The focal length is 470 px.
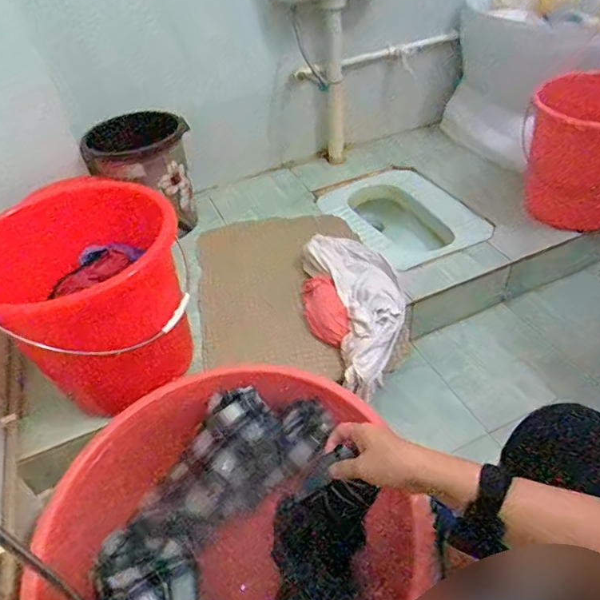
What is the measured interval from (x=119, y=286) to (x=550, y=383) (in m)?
1.001

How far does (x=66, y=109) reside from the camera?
1260mm

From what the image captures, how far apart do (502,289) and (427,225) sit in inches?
12.06

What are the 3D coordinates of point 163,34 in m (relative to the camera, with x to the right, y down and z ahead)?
(-0.406, -0.789, 1.399)

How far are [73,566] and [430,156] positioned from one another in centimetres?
158.8

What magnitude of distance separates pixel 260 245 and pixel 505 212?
0.816 m

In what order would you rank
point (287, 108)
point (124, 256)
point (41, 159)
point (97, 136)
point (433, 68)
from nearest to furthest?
point (124, 256), point (97, 136), point (41, 159), point (433, 68), point (287, 108)

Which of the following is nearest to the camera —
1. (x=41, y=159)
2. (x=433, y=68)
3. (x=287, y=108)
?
(x=41, y=159)

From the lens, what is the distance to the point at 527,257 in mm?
1202

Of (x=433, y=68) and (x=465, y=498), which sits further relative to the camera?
(x=433, y=68)

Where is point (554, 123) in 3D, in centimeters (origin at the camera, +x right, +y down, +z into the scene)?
(58.1, -40.3, 106.2)

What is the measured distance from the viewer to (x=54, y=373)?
845 mm

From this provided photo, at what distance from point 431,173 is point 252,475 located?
1.364m

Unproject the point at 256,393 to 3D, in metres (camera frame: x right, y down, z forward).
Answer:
(-0.080, 0.174, 0.883)

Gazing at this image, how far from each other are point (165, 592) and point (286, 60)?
4.571 ft

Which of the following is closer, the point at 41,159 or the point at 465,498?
the point at 465,498

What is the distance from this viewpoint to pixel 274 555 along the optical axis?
2.328ft

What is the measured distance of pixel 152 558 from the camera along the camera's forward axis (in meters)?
0.717

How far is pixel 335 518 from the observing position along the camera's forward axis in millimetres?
727

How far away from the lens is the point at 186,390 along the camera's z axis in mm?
892

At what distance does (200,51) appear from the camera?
4.760 feet

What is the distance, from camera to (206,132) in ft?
5.311

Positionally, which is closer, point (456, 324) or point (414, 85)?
point (456, 324)
